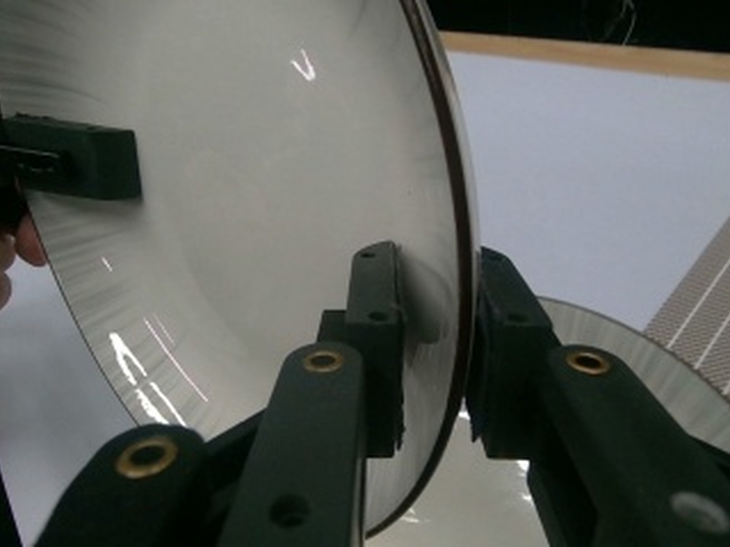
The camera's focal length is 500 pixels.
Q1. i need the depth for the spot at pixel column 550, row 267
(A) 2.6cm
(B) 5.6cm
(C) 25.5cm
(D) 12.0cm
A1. C

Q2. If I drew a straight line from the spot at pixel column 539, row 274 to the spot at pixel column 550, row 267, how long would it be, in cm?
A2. 0.8cm

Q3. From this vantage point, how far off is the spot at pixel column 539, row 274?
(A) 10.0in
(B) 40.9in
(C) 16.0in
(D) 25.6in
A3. A

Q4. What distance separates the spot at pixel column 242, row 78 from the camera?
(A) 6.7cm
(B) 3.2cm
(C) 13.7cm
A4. C

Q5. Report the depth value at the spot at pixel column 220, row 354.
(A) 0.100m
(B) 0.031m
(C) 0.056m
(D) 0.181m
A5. D

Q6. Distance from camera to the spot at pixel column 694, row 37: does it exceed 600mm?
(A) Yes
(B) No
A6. A

